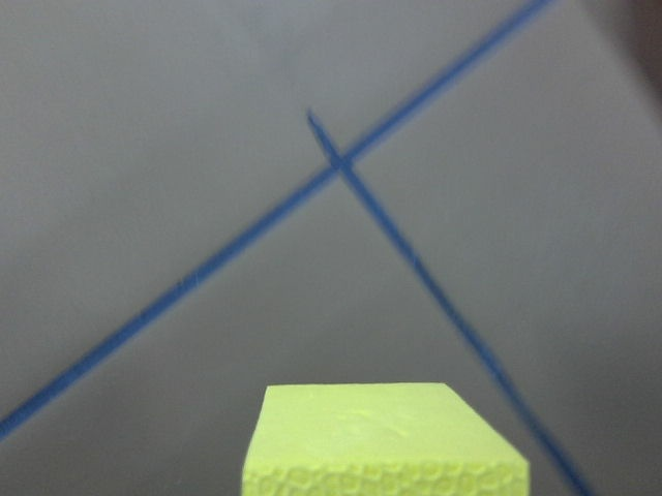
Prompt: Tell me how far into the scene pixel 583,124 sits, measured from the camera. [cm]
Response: That's 36.0 cm.

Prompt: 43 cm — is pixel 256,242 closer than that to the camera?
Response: Yes

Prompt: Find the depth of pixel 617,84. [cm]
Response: 36.4 cm or so.

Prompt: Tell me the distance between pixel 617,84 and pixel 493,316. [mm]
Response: They're about 202 mm apart.

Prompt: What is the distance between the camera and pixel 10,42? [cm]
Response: About 31.3 cm from the camera.

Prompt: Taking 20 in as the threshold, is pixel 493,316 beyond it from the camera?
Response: No

